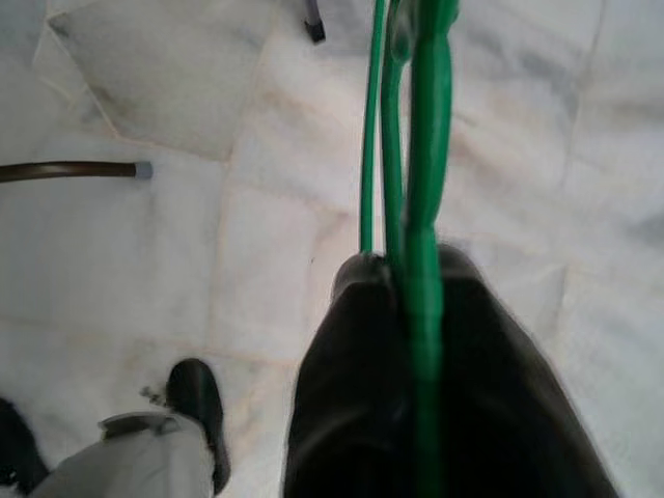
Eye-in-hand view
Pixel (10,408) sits 23 inches from the camera.
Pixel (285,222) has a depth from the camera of 25 inches.
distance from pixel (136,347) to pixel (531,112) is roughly 29 inches
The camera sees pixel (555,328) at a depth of 28 inches.
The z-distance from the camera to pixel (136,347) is 24 inches.
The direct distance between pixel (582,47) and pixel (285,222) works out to 25 inches.
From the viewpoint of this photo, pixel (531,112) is 29 inches away.
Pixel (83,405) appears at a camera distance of 23 inches.
